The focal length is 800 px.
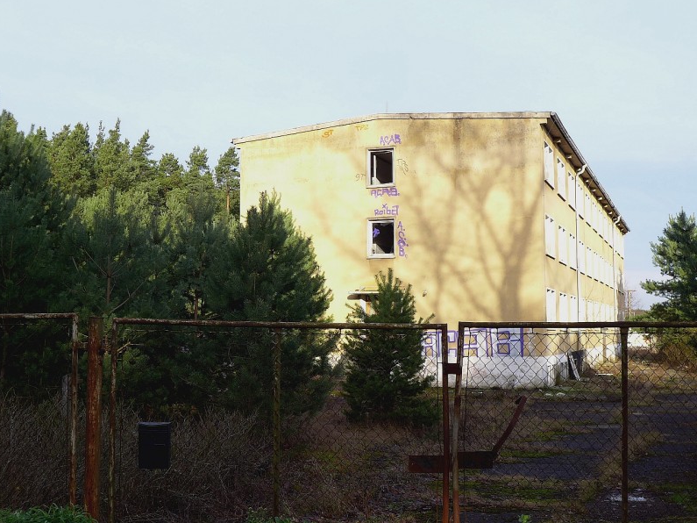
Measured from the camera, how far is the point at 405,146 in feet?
87.8

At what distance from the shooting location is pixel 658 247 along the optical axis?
1660 inches

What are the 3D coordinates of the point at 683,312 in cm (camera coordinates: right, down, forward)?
(1139, 174, 2735)

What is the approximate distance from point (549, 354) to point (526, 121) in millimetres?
7453

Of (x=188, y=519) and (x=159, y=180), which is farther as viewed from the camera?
(x=159, y=180)

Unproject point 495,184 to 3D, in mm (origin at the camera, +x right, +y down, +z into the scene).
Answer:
(4740, -2470, 25811)

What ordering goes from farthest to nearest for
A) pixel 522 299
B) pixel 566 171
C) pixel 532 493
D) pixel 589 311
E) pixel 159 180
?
1. pixel 159 180
2. pixel 589 311
3. pixel 566 171
4. pixel 522 299
5. pixel 532 493

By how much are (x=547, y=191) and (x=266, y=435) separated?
58.3 feet

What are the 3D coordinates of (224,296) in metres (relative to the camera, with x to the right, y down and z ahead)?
(-1.92, 0.53, 12.30)

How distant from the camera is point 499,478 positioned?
11427mm

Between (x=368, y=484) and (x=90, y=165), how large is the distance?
4040cm

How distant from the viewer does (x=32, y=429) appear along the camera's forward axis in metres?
8.02

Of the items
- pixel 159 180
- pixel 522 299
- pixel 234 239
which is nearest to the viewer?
pixel 234 239

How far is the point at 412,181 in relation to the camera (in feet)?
87.4

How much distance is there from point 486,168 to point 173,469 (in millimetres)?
19352

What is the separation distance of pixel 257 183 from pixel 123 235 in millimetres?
17640

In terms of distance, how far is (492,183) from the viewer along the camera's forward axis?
2584cm

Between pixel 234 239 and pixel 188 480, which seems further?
pixel 234 239

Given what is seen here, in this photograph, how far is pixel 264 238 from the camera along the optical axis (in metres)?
12.3

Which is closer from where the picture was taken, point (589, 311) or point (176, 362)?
point (176, 362)

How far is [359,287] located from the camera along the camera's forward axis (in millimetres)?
26708

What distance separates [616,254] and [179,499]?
5164cm

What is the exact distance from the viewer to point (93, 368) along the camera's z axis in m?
6.47
